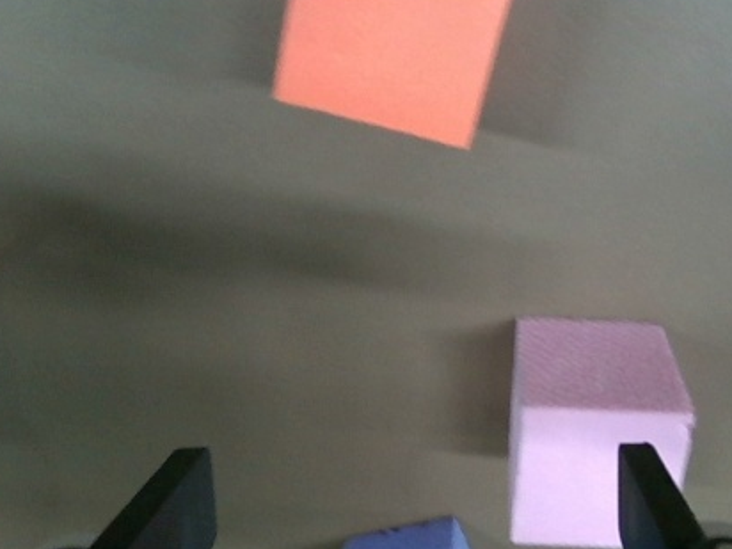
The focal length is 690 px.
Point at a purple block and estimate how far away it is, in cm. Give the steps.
Pixel: (574, 468)
Endpoints: (596, 546), (607, 322)
Span in the image = sqrt((607 - 596)^2 + (546 - 322)^2) = 224 px
True span: about 8.3 cm
Depth = focal length * true span / span in the image = 690 * 8.3 / 224 = 25.6 cm
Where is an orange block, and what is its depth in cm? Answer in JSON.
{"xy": [397, 13], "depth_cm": 19.1}
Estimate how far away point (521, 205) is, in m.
0.271
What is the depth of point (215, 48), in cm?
25.6
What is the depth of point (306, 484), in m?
0.327
